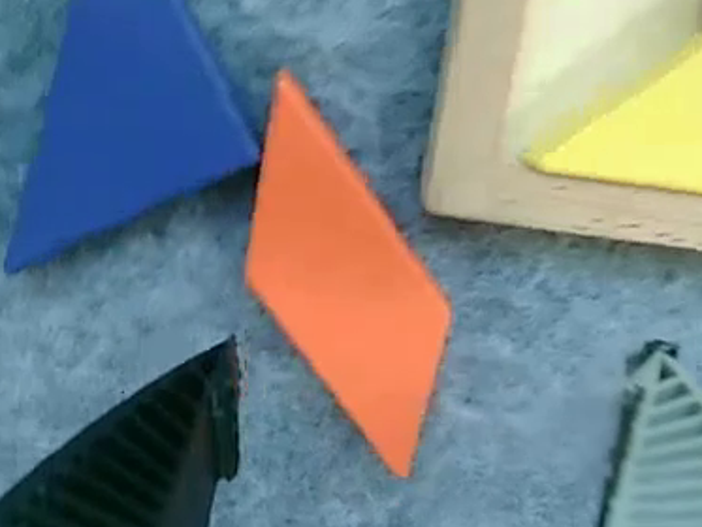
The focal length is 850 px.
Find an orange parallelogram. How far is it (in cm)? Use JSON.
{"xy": [339, 279], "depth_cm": 13.9}
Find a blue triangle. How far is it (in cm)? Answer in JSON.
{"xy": [147, 128], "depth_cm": 13.3}
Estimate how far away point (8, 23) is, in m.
0.136
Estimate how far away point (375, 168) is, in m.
0.144
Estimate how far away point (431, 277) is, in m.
0.149
